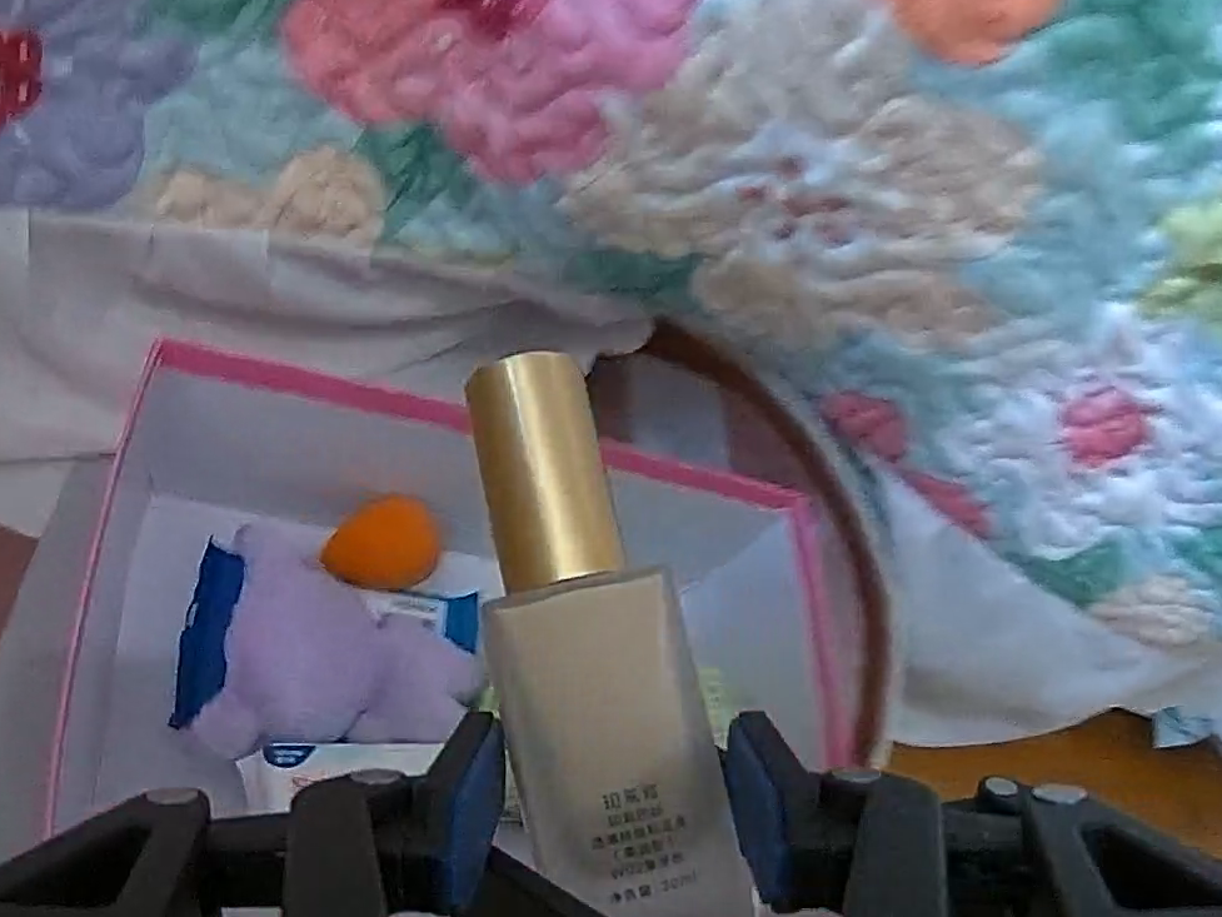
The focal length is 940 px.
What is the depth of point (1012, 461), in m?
0.36
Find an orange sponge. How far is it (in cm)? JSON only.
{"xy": [382, 539], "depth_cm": 37.7}
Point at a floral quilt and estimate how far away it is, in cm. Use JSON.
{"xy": [851, 60], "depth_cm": 24.5}
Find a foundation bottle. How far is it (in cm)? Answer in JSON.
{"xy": [594, 717], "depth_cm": 14.2}
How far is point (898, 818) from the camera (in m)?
0.09
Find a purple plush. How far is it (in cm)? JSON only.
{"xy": [325, 648], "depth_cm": 33.3}
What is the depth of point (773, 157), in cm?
28.4
